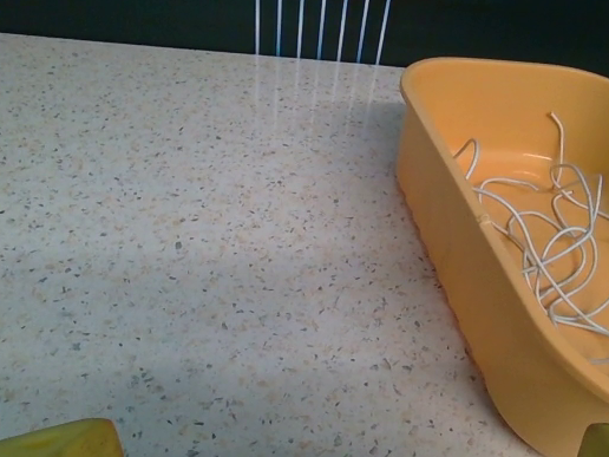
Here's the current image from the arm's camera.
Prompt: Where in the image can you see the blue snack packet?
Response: not in the image

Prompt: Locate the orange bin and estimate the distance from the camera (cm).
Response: [518, 374], 16.4 centimetres

